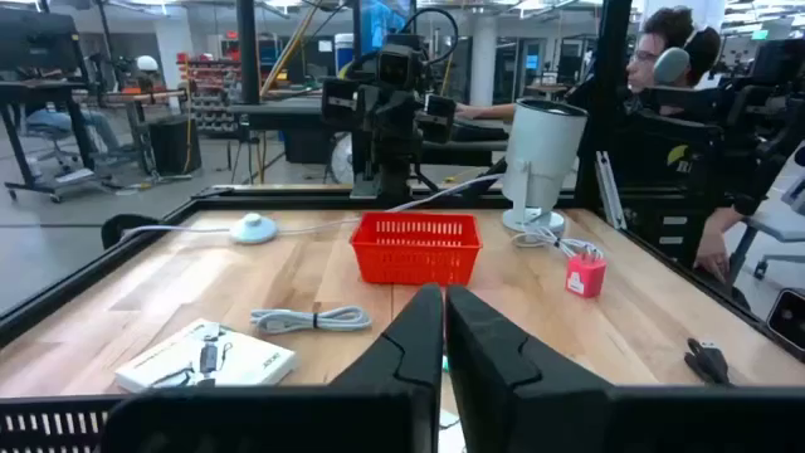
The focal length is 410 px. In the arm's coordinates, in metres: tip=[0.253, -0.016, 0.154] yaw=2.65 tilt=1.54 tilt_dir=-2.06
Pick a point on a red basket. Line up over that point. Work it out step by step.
Red basket: at (418, 249)
Spot straight below the gripper: below the picture
Error right in the picture ~ 0.004 m
Error up in the picture ~ 0.351 m
Picture right, in the arm's axes = (cos(yaw), sin(yaw)) = (cos(2.65), sin(2.65)) = (-0.882, 0.472)
Picture up, in the arm's axes = (-sin(yaw), cos(yaw)) = (-0.472, -0.882)
Move = error right * picture right + error up * picture up = 0.004 * (-0.882, 0.472) + 0.351 * (-0.472, -0.882) = (-0.169, -0.308) m
Target = tip + move = (0.253, -0.016) + (-0.169, -0.308) = (0.084, -0.324) m
Distance to move = sqrt((-0.169)**2 + (-0.308)**2) = 0.351 m
Already lined up (within 0.02 m)? 0.351 >= 0.02, so no
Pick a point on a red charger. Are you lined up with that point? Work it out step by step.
Red charger: at (585, 268)
Spot straight below the gripper: below the picture
Error right in the picture ~ 0.199 m
Error up in the picture ~ 0.331 m
Picture right, in the arm's axes = (cos(yaw), sin(yaw)) = (cos(2.65), sin(2.65)) = (-0.882, 0.472)
Picture up, in the arm's axes = (-sin(yaw), cos(yaw)) = (-0.472, -0.882)
Move = error right * picture right + error up * picture up = 0.199 * (-0.882, 0.472) + 0.331 * (-0.472, -0.882) = (-0.332, -0.198) m
Target = tip + move = (0.253, -0.016) + (-0.332, -0.198) = (-0.079, -0.214) m
Distance to move = sqrt((-0.332)**2 + (-0.198)**2) = 0.387 m
Lined up (within 0.02 m)? 0.387 >= 0.02, so no
